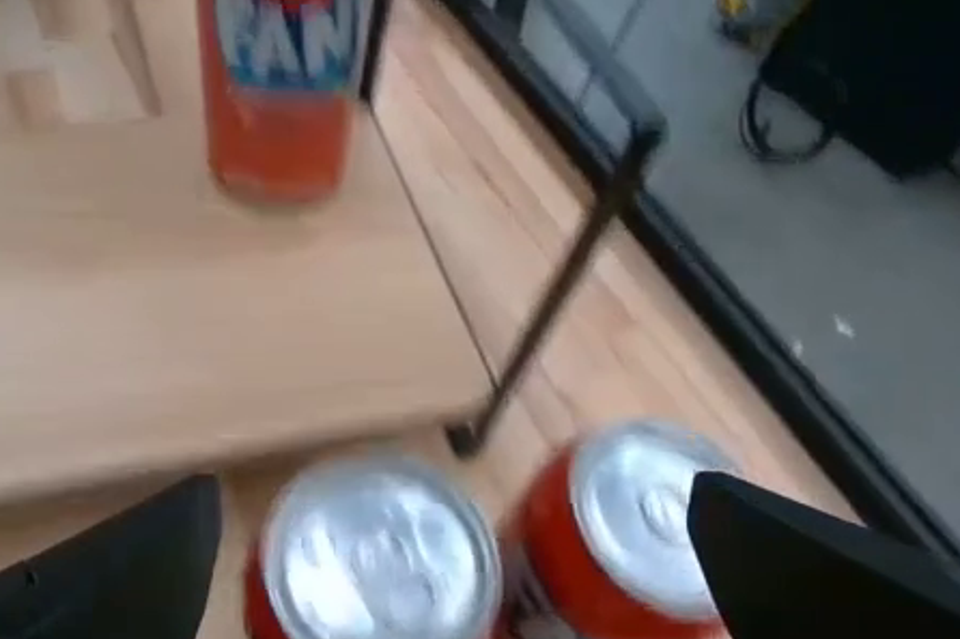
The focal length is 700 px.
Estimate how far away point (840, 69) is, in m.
2.009
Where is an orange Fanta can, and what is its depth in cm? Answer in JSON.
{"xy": [280, 31], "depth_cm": 24.4}
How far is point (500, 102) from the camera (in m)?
0.491
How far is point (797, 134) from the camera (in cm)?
210.1
